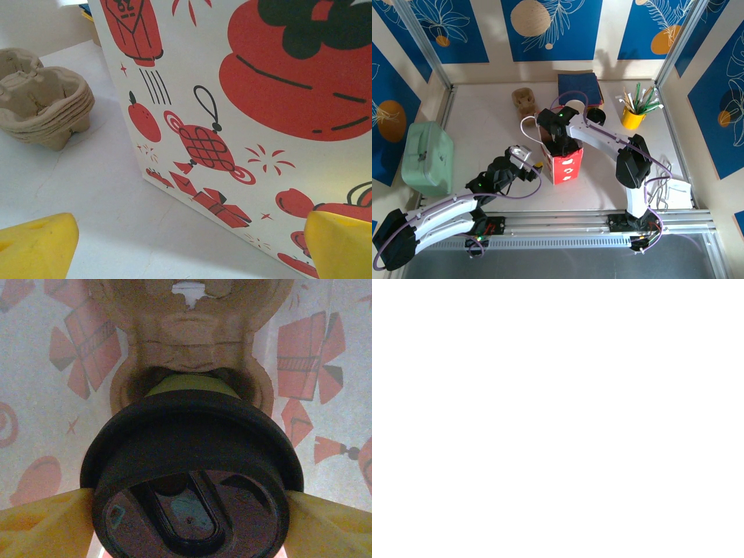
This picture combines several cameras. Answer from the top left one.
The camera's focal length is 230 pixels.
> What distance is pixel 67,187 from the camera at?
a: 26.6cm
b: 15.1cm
a
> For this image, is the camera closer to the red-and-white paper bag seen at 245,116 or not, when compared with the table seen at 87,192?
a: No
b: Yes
b
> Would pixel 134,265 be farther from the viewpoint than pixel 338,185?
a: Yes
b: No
a
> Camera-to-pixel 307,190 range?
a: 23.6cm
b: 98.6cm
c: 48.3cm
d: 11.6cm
d
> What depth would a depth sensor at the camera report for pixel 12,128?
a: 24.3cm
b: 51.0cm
a
